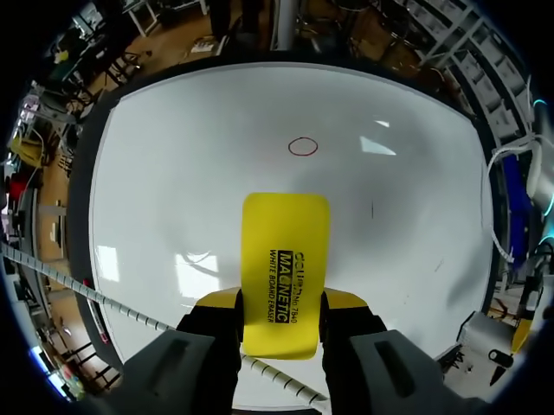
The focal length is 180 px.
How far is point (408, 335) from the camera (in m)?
0.191
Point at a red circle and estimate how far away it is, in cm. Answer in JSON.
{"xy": [303, 147], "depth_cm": 20.8}
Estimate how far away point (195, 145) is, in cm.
20.4
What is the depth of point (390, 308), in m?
0.195
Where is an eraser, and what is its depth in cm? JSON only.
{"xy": [285, 260], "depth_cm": 9.0}
